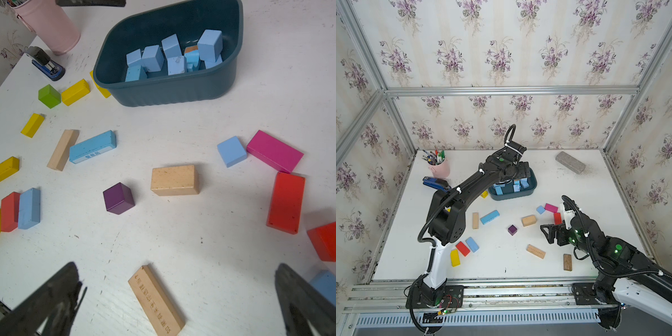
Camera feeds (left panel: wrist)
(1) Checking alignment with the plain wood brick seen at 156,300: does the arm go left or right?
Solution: The plain wood brick seen at 156,300? left.
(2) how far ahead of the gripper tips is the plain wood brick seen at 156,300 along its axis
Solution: It's 6.5 centimetres.
